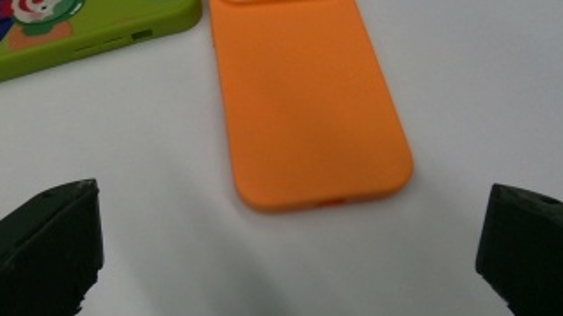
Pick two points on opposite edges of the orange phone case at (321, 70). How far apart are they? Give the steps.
True span ≈ 7.3 cm
Edge pixels: (221, 85), (377, 62)
Span in pixels = √((377 - 221)² + (85 - 62)²) = 158 px
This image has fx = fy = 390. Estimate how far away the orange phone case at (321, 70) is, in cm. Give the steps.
Distance from the camera = focal length · true span / span in pixels = 390 · 7.3 / 158 = 18.0 cm
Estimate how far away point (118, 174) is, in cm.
16.7
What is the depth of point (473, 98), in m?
0.185
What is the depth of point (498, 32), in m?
0.203
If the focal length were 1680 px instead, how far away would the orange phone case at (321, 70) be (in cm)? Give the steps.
Distance from the camera = focal length · true span / span in pixels = 1680 · 7.3 / 158 = 77.6 cm
